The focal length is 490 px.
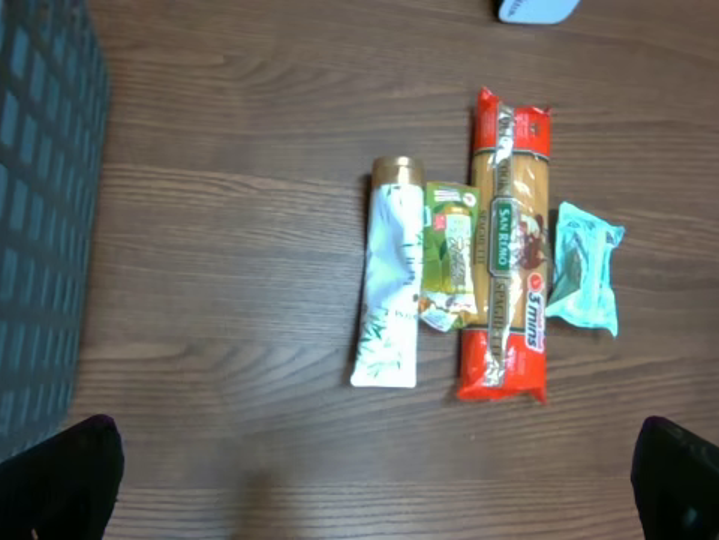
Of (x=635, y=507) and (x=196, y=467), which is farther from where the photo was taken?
(x=196, y=467)

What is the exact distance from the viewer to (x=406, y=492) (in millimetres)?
450

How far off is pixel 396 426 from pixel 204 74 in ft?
1.274

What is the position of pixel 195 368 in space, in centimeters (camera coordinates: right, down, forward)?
(-14.5, 8.7, 43.4)

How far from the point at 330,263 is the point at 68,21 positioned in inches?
10.68

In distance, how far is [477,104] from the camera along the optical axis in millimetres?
531

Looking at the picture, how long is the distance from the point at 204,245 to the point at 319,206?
115mm

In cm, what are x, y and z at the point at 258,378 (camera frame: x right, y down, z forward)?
(-9.1, 9.8, 44.2)

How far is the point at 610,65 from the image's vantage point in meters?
0.576

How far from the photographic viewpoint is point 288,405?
44.3 cm

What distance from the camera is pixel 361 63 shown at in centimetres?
51.3

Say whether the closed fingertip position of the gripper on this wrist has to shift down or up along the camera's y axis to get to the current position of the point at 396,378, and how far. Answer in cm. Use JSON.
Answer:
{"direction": "down", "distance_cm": 6.6}

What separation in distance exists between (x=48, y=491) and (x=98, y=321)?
0.392 m

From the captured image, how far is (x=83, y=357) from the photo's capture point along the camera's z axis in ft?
1.374

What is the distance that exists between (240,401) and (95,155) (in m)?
0.238

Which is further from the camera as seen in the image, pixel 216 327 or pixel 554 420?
pixel 554 420

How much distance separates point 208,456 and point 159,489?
0.047 meters

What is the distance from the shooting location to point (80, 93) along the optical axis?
33.7 centimetres

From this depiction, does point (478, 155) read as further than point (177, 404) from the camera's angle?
Yes

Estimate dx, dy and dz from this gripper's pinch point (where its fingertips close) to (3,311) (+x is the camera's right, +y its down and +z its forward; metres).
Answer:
(-0.176, -0.014, 0.146)

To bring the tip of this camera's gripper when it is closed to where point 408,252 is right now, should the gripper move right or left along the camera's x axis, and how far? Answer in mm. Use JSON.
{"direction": "right", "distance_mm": 43}

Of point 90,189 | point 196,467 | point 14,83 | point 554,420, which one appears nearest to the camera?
point 14,83

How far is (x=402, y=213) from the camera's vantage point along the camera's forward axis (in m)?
0.438

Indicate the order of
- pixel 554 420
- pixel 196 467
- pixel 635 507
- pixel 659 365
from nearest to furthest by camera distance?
pixel 635 507
pixel 196 467
pixel 554 420
pixel 659 365

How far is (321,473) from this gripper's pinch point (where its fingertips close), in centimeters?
37.7

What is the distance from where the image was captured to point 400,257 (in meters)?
0.437

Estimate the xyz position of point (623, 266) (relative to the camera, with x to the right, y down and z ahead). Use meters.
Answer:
(0.294, -0.004, 0.533)
